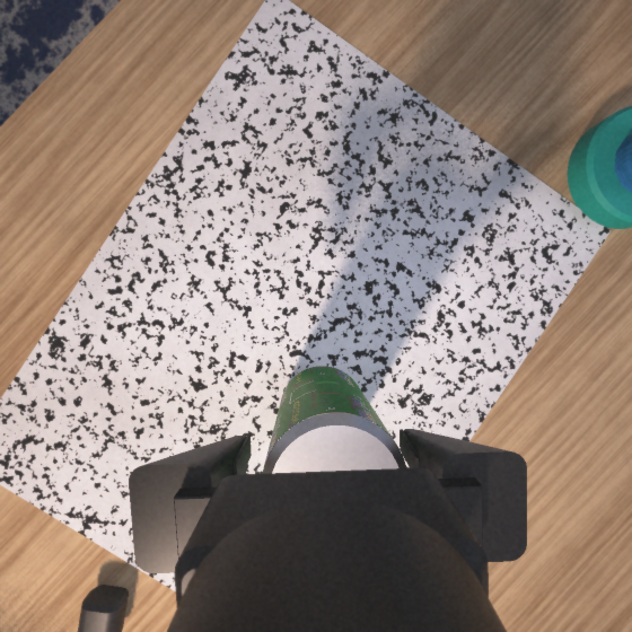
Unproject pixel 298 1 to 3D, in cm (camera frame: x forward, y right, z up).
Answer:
(25.3, -1.4, 24.5)

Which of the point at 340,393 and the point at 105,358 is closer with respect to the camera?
the point at 340,393

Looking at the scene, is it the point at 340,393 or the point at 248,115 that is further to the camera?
the point at 248,115

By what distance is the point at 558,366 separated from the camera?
0.882 feet

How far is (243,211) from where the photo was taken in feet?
0.840

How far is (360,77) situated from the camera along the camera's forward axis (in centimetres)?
25.6

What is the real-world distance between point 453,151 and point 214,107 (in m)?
0.191

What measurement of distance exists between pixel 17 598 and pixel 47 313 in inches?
9.06

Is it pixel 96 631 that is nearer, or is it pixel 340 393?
pixel 340 393

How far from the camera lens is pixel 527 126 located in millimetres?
262

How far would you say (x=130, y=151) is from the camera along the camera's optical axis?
253 mm

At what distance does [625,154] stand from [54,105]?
429 mm

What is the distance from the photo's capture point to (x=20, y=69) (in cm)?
92.4

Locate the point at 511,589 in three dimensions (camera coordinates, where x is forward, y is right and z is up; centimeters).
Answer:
(27.3, 16.5, -23.0)

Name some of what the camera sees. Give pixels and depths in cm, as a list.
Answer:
- plug (104, 609): 24.1 cm
- can (328, 428): 14.0 cm

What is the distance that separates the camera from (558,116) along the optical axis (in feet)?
0.862

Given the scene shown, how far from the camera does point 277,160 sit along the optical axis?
0.256 meters

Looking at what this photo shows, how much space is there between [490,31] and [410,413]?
0.313 metres
